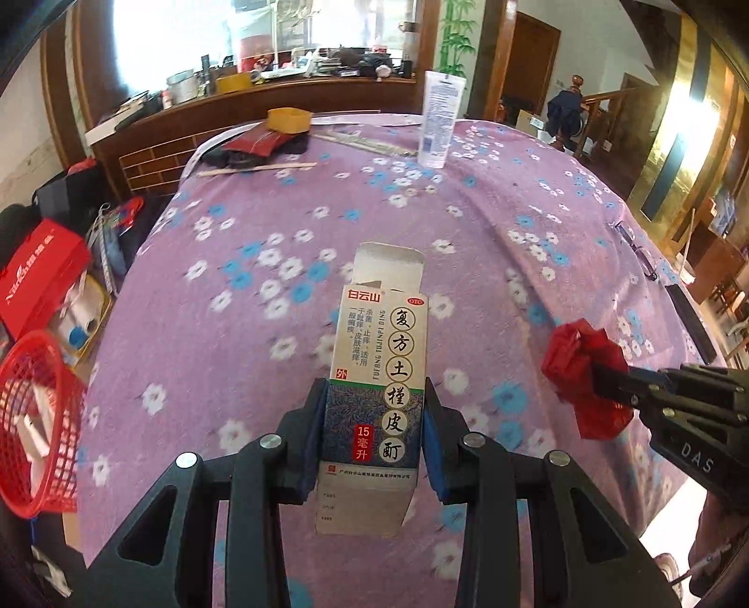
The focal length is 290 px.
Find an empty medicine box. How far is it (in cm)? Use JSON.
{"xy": [379, 374], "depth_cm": 10.0}
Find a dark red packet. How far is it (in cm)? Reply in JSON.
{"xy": [258, 143], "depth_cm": 35.4}
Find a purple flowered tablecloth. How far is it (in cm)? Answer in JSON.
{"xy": [328, 211], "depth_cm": 31.8}
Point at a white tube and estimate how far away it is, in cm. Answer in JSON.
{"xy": [440, 122], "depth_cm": 35.5}
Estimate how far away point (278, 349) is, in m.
0.207
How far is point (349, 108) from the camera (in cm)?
70.3
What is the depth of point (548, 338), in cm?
22.5
